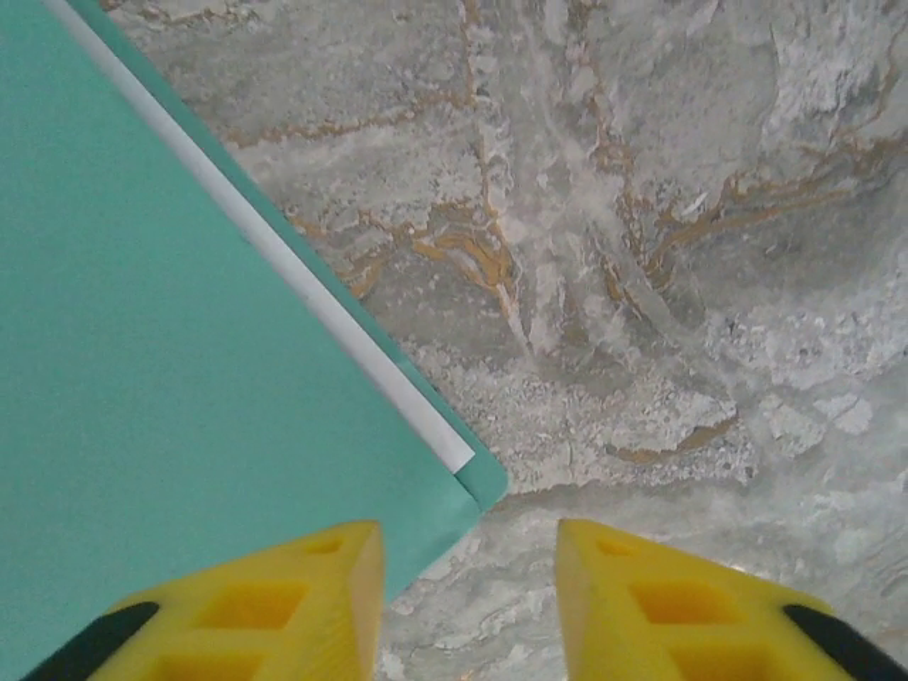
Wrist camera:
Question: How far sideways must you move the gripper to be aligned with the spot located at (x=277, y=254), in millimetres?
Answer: left by 56

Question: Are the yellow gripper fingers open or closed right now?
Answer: The gripper is open, with a clear gap between its two yellow fingers.

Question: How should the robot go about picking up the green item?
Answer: It should grip the thin item gently by its edge or corner, taking care not to bend or crease it.

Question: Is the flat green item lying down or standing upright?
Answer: It is lying flat on the stone-patterned surface.

